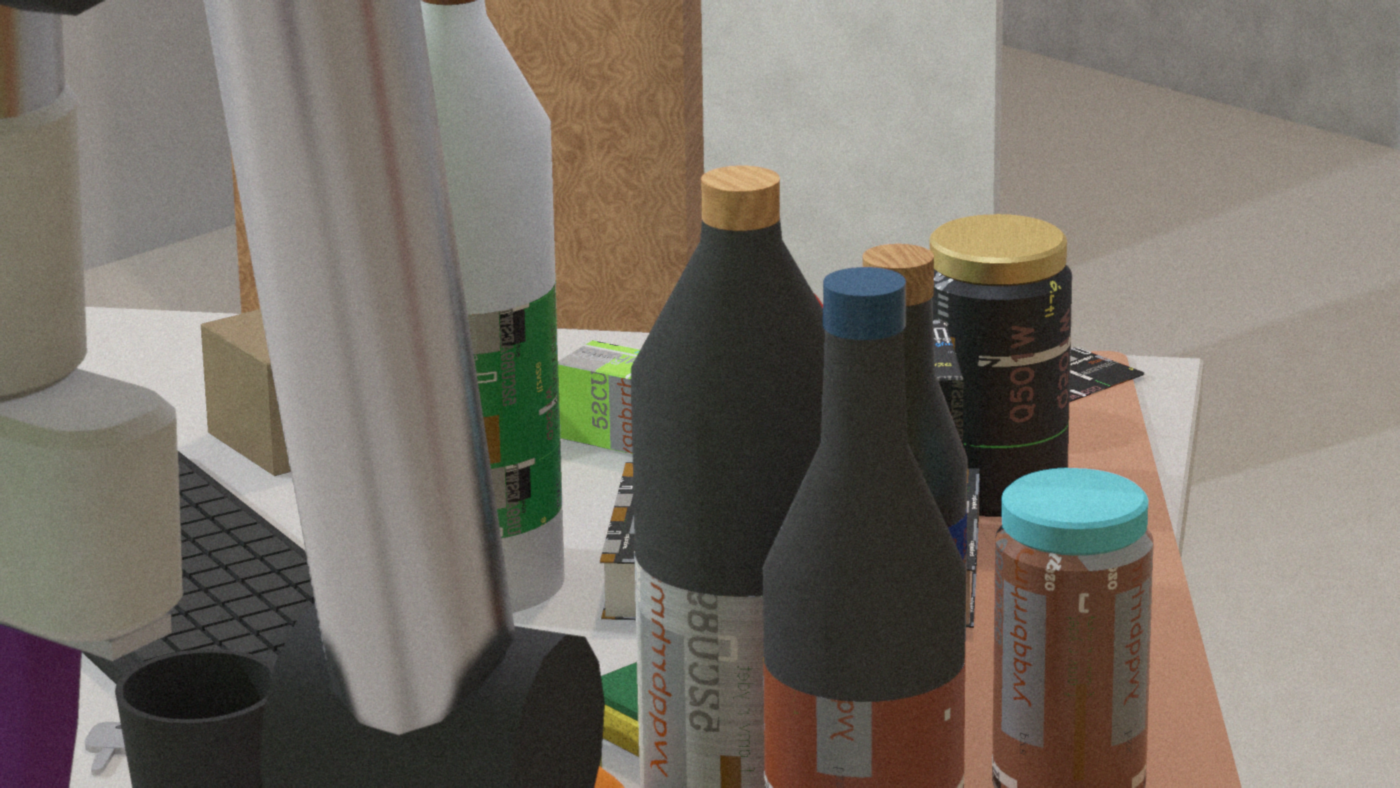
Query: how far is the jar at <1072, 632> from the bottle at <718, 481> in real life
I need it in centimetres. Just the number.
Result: 21
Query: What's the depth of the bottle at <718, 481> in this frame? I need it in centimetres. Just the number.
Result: 149
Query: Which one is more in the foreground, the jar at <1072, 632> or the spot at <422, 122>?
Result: spot at <422, 122>
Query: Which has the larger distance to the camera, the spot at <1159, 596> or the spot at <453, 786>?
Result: spot at <1159, 596>
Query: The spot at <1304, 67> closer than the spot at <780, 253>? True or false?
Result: False.
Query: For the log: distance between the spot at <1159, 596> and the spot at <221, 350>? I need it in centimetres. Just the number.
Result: 52
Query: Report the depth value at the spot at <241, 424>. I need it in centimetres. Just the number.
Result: 204
